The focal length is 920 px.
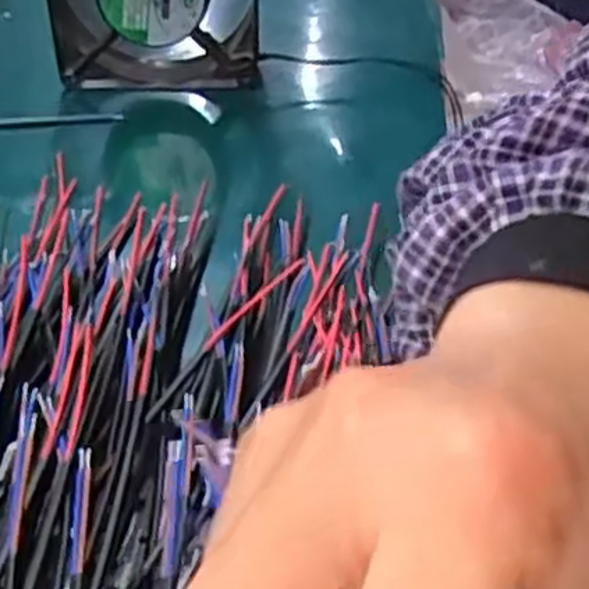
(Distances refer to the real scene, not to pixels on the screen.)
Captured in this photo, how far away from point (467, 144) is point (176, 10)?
265 mm

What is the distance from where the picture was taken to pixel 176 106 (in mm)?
556

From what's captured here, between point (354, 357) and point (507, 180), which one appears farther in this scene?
point (354, 357)

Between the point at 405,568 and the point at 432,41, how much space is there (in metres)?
0.499

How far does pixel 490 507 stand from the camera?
0.144m

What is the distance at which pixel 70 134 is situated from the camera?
51.4 centimetres

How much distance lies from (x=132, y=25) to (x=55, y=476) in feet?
1.051

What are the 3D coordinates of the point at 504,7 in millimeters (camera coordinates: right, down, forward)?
(230, -315, 1013)

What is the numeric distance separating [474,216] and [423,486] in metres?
0.143

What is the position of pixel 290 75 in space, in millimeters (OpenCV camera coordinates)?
(-2, -132, 552)

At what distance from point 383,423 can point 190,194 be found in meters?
0.478

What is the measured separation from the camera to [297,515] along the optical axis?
153 millimetres

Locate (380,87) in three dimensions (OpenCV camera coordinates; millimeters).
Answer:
(52, -126, 561)

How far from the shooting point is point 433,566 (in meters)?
0.145

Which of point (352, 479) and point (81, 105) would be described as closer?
point (352, 479)

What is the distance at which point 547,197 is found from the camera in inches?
10.27

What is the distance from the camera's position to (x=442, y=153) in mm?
312

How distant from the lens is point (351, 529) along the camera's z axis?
15.2 cm

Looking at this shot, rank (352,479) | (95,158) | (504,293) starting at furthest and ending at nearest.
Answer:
(95,158)
(504,293)
(352,479)

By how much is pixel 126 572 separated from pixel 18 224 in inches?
8.39

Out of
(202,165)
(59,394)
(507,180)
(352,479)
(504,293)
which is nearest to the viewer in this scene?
(352,479)

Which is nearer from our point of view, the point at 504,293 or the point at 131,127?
the point at 504,293

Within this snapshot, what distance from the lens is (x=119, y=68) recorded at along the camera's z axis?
1.790 ft
